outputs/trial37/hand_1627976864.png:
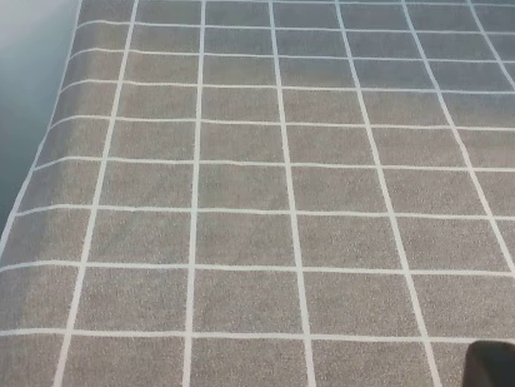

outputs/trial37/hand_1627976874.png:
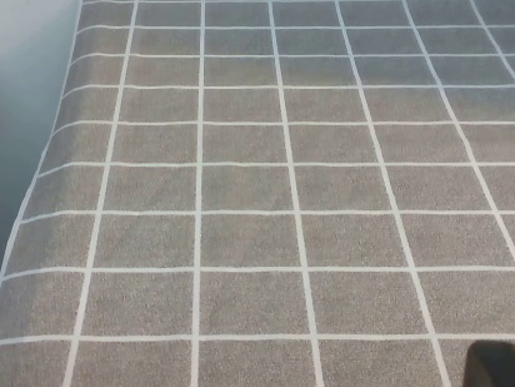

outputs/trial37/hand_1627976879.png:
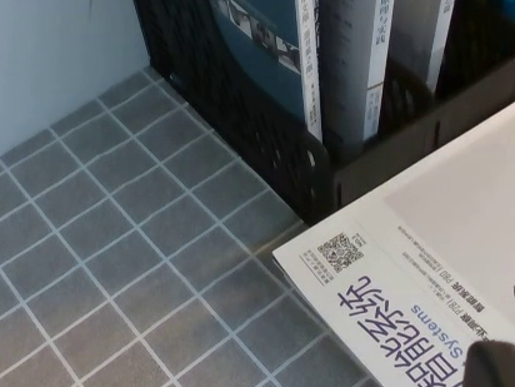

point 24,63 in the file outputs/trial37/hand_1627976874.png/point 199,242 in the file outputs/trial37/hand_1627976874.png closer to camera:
point 199,242 in the file outputs/trial37/hand_1627976874.png
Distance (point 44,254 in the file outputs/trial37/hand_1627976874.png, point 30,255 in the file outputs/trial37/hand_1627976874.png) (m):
0.006
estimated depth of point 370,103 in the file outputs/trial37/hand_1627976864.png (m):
0.459
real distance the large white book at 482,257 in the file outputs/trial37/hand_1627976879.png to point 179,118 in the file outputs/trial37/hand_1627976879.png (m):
0.289
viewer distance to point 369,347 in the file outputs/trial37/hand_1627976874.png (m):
0.308
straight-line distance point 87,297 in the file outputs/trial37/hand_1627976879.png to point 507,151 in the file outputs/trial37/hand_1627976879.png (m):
0.311
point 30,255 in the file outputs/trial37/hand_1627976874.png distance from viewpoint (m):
0.334
